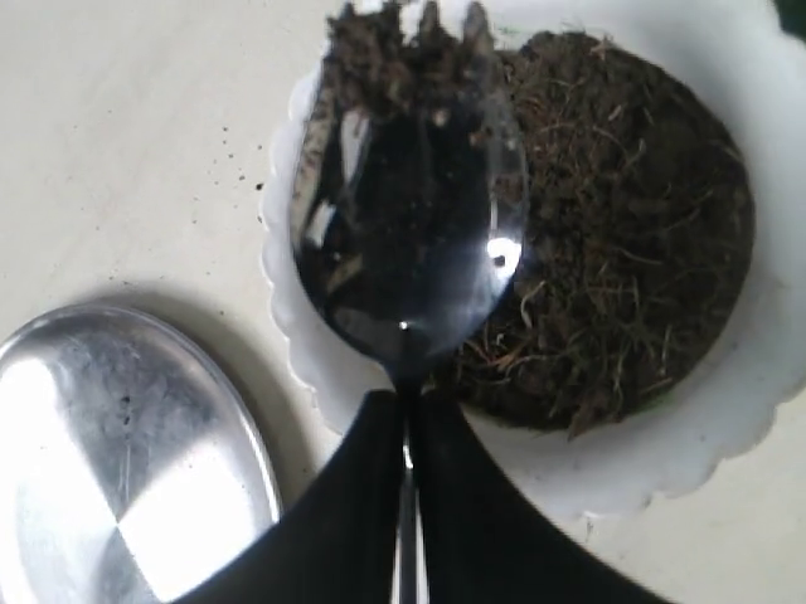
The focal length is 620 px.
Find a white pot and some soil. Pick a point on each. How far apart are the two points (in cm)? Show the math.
White pot: pixel (726, 47), depth ≈ 11.9 cm
Soil: pixel (620, 298), depth ≈ 14.2 cm
Difference in the image plane ≈ 5.0 cm
Depth difference = 14.2 − 11.9 = 2.3 cm
Distance = √(difference in the image plane² + depth difference²) = √(5.0² + 2.3²) = 5.5 cm
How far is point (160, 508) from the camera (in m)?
0.272
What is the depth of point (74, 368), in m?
0.286
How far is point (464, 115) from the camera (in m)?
0.099
